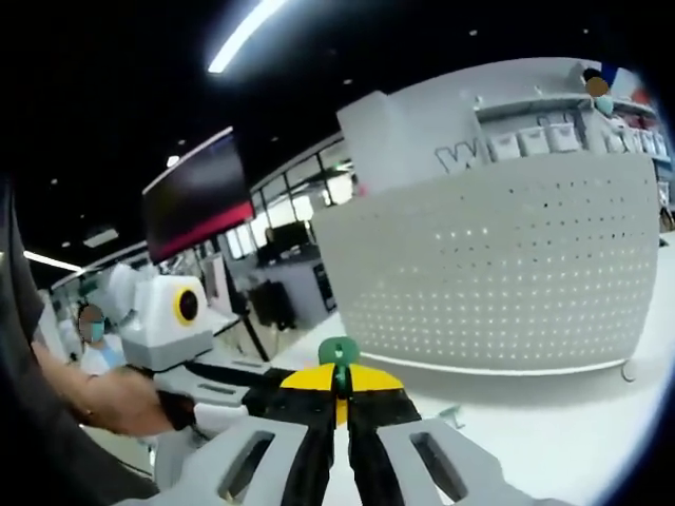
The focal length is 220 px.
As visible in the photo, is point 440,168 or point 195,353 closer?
point 195,353

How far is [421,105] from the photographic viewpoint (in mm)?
2174

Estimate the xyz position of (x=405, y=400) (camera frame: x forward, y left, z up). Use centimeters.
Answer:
(6.9, -2.4, -5.2)

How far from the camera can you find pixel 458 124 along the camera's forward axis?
202.0cm

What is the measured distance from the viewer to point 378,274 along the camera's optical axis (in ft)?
1.40

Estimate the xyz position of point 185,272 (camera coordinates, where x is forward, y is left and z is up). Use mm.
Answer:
(3683, 3128, -236)

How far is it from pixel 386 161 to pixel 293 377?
285.3cm

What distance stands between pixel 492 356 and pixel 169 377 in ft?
1.51

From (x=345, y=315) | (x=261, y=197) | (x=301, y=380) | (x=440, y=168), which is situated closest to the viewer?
(x=301, y=380)

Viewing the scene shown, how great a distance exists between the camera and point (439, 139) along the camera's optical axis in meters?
2.24

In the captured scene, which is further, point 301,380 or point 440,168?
point 440,168

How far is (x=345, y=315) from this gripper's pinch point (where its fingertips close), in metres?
0.41

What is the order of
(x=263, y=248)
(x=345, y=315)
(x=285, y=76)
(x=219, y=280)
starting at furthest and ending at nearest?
(x=263, y=248) → (x=285, y=76) → (x=219, y=280) → (x=345, y=315)

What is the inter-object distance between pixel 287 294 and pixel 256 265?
65.8cm

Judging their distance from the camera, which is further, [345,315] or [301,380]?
[345,315]

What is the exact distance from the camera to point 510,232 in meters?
0.25

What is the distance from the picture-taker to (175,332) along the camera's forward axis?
0.373 ft

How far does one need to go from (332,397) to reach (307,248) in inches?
122.73

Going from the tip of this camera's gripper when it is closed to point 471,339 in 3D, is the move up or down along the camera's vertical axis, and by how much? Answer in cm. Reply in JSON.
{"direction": "down", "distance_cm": 8.9}

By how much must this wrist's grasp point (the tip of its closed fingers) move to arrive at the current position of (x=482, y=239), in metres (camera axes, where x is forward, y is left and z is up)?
(0.154, -0.197, 0.086)

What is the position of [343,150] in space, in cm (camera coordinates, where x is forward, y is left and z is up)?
(351.2, -3.3, 190.1)

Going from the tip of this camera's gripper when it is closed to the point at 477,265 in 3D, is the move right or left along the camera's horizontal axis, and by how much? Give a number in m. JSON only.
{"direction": "right", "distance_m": 0.197}

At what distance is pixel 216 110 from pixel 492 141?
2805mm

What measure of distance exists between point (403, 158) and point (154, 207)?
2.56 metres

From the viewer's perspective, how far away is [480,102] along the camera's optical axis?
1369 mm

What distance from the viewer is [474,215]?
278mm

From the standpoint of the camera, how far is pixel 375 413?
6.2cm
